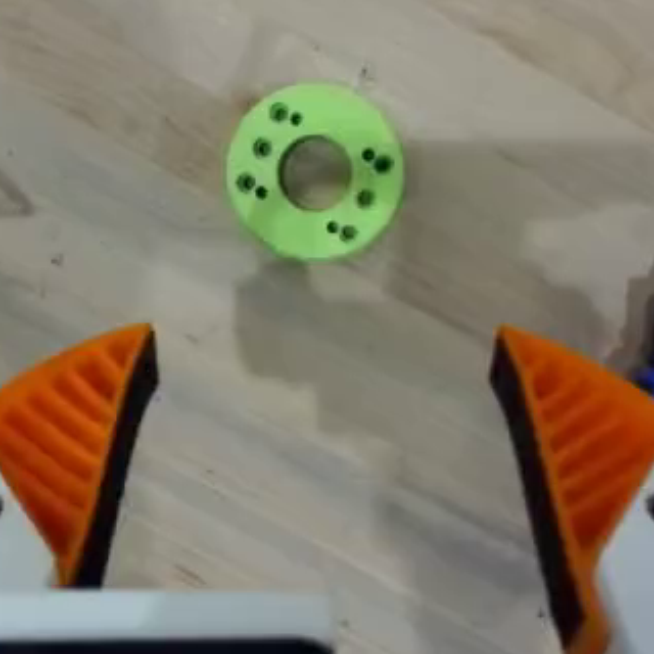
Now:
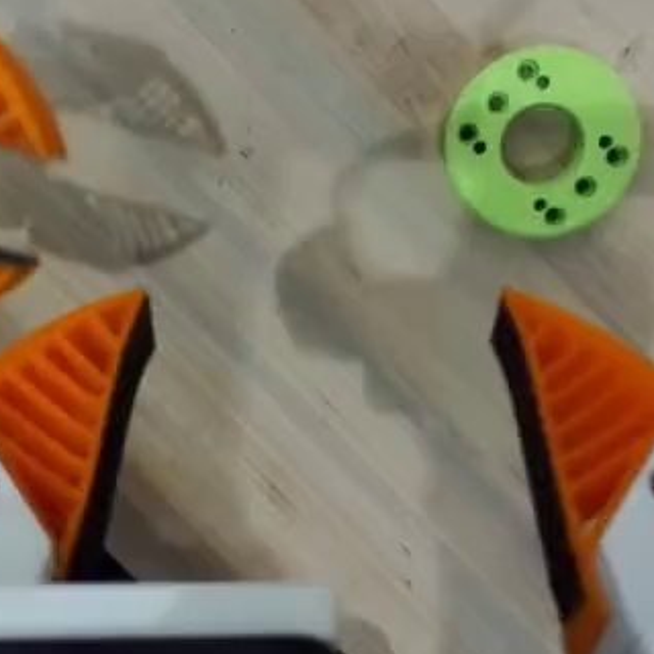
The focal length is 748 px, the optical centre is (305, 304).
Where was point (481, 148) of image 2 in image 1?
[262, 191]
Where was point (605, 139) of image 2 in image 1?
[368, 153]
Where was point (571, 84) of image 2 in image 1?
[322, 114]
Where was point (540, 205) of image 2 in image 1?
[333, 227]
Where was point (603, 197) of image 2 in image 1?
[385, 203]
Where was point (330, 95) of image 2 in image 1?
[117, 185]
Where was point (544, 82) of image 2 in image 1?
[298, 118]
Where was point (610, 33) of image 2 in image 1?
[344, 60]
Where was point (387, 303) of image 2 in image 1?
[233, 359]
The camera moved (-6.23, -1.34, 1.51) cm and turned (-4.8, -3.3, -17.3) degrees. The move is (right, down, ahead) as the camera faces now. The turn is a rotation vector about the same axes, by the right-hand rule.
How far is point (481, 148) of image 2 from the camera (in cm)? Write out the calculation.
Match in image 1: (262, 191)
Lens distortion: small
Without the rotation = (262, 191) rotated by (4.8, 3.3, 17.3) degrees = (350, 126)
Parallax in x = 350 - 481 = -131 px
Pixels from centre = 350 - 305 = 45 px
Depth = (focal length * move right - pixels from centre * move ahead) / parallax = (748 * (-6.23) - 45 * 1.51) / (-131) = (-4660.04 - 67.95) / (-131) = -4727.99 / (-131) = 36.1 cm
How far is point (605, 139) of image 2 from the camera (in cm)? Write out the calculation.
Match in image 1: (368, 153)
Lens distortion: small
Without the rotation = (368, 153) rotated by (4.8, 3.3, 17.3) degrees = (466, 119)
Parallax in x = 466 - 605 = -139 px
Pixels from centre = 466 - 305 = 161 px
Depth = (focal length * move right - pixels from centre * move ahead) / parallax = (748 * (-6.23) - 161 * 1.51) / (-139) = (-4660.04 - 243.11) / (-139) = -4903.15 / (-139) = 35.3 cm
